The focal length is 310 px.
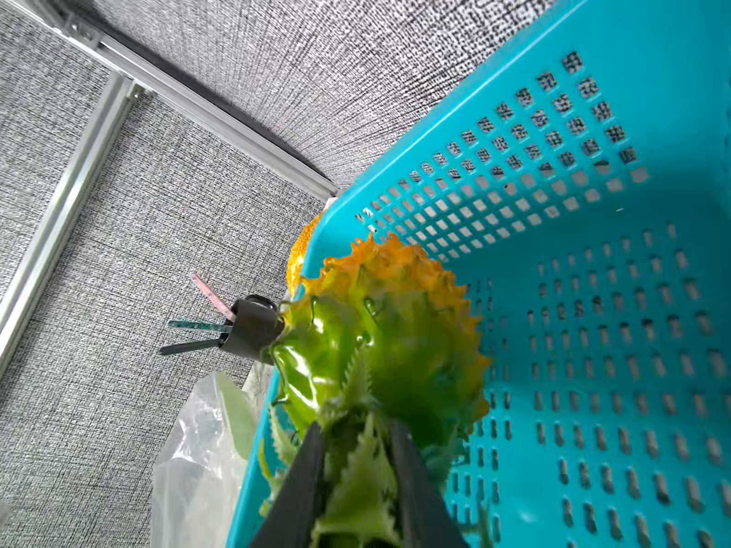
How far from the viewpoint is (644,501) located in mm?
129

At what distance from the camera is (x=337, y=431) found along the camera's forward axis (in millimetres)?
88

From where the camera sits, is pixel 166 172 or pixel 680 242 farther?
pixel 166 172

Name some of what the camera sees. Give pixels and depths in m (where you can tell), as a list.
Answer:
- pineapple (387,331)
- basket (595,284): 0.171 m

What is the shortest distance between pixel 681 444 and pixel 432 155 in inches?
6.68

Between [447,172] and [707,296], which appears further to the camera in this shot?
[447,172]

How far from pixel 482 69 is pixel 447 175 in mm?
59

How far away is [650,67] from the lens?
0.413 feet

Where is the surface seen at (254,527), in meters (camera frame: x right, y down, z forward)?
(-0.061, 0.128, 0.168)

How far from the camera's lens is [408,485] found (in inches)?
2.73

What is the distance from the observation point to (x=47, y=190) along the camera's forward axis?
19.39 inches

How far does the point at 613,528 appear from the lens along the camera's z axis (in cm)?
13.3

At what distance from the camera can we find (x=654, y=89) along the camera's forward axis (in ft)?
0.430

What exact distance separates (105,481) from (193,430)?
1.384ft

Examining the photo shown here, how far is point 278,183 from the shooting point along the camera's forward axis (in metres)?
0.652

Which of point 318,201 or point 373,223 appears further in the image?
point 318,201

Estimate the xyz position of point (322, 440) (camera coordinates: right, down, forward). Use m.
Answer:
(-0.012, 0.042, 0.085)

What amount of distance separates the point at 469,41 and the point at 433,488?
8.45 inches
